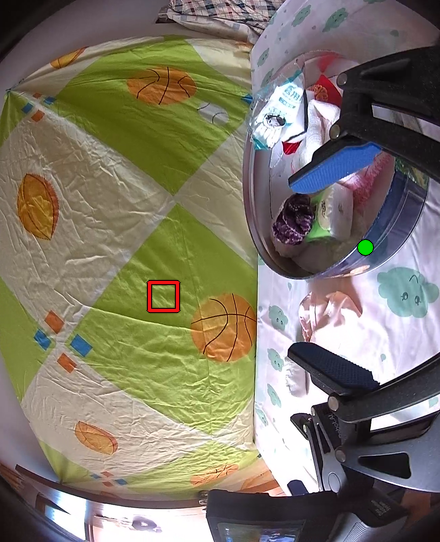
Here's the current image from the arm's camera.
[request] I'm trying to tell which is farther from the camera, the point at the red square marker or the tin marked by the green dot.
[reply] point at the red square marker
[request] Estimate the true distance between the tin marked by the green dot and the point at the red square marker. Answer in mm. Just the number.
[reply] 316
